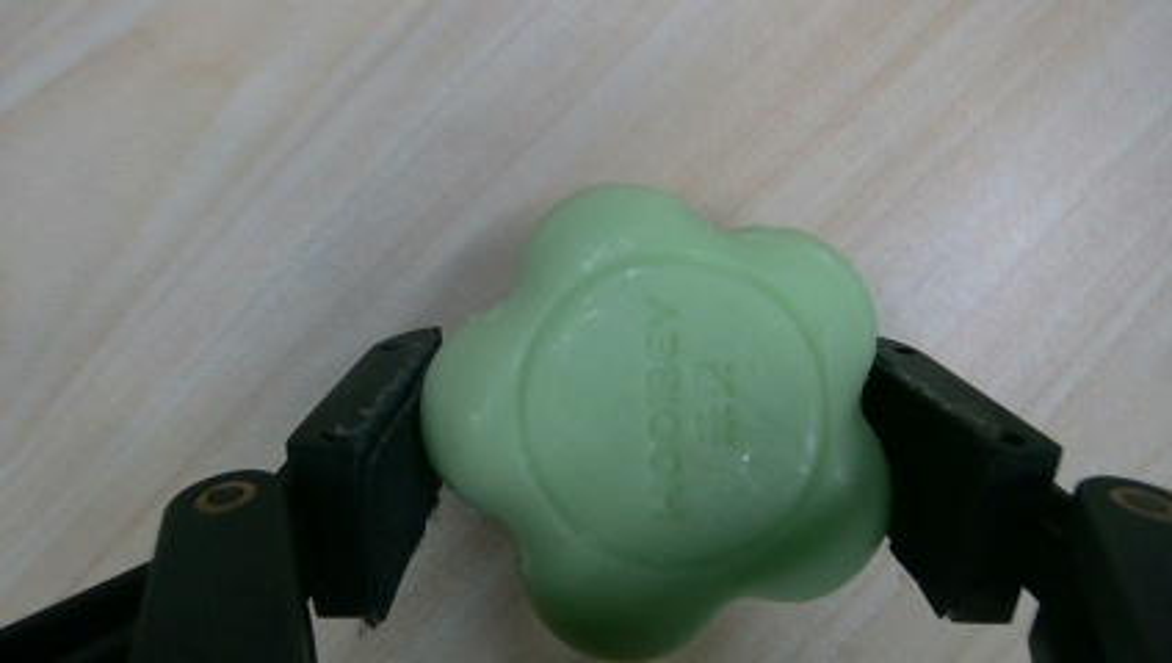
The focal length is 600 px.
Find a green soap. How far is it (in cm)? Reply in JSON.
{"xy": [645, 426], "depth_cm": 7.2}
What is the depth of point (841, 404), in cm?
7.6
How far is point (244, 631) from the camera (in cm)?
4.9
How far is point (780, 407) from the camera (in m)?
0.073
